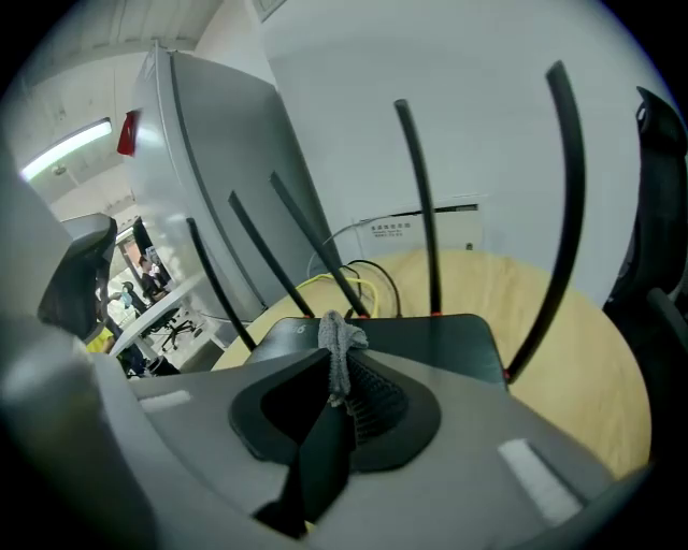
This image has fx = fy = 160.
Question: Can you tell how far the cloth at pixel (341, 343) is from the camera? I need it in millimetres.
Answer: 101

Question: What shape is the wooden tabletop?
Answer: Round, with a curved edge

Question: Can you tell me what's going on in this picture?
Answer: A gripper holds a small piece of grey fabric over a black device with several upright antennas, which sits on a light wooden table in an office-like room.

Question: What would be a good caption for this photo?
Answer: A gripper holding grey fabric beside a router on a wooden table.

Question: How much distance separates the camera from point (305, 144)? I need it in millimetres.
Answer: 352

